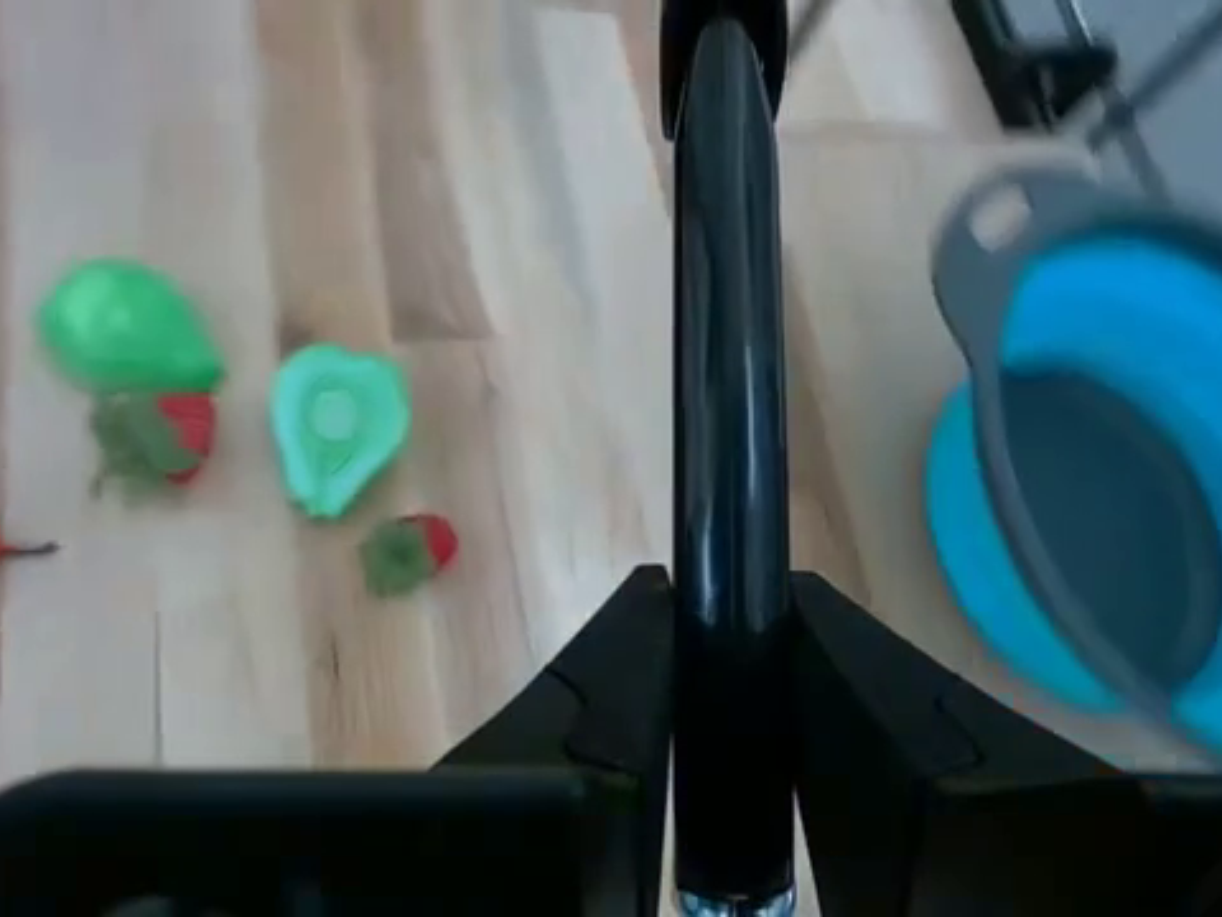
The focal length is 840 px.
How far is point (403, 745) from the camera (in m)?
0.284
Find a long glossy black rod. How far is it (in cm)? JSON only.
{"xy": [734, 788], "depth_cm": 8.6}
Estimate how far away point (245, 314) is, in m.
0.322
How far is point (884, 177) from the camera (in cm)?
37.9
